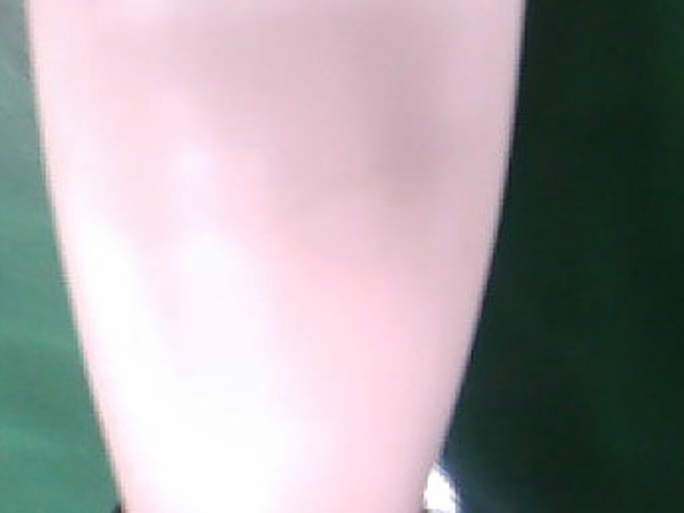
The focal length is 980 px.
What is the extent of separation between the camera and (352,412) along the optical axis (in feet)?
0.271

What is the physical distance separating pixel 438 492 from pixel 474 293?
0.324 feet

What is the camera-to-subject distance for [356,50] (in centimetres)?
7.8

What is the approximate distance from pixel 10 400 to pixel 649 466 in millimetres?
115

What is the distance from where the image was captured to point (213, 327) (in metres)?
0.080

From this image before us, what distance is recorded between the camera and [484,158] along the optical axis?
86 millimetres

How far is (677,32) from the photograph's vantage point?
150 mm

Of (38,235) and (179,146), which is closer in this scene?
(179,146)

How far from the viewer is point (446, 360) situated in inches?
3.45

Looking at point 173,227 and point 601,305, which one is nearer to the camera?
point 173,227

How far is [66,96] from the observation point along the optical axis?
8.1 cm

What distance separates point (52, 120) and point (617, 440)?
124mm

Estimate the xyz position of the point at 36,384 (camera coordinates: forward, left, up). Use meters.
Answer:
(0.177, 0.056, -0.024)

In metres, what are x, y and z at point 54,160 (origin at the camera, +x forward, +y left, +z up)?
(0.084, 0.025, 0.008)

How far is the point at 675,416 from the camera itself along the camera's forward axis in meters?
0.172

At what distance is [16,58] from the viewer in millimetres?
154

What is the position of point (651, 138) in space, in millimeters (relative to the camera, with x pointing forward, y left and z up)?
(155, -46, 18)

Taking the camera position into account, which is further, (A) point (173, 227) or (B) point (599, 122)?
(B) point (599, 122)

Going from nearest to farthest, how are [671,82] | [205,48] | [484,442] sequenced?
1. [205,48]
2. [671,82]
3. [484,442]

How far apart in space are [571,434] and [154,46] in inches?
4.80

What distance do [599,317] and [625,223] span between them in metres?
0.016

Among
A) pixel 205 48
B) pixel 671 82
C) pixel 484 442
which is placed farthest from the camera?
pixel 484 442
